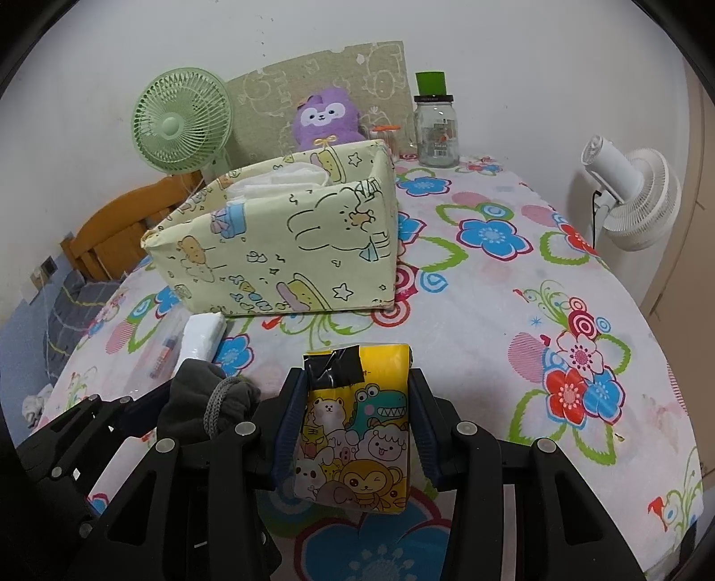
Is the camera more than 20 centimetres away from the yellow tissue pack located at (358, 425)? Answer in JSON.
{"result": false}
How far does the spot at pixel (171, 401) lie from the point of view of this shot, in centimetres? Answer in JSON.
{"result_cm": 11.0}
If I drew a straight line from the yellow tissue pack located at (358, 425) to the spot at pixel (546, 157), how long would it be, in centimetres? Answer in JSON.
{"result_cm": 76.1}
